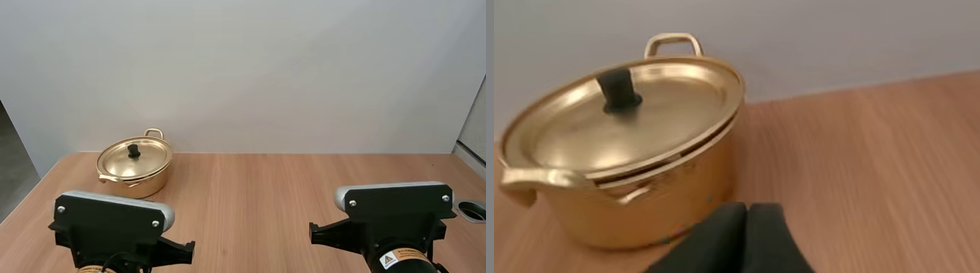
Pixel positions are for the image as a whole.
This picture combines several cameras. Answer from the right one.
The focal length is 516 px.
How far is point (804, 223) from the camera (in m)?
0.343
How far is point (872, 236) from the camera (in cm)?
32.3
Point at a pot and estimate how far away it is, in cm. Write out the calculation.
Location: (626, 156)
Edges: (548, 201), (744, 94)
Apparent size = √((744 − 548)² + (201 − 94)²) = 223 px
Actual size ≈ 13.9 cm
Depth = focal length × actual size ÷ apparent size = 516 × 13.9 ÷ 223 = 32.2 cm
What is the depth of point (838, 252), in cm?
31.5
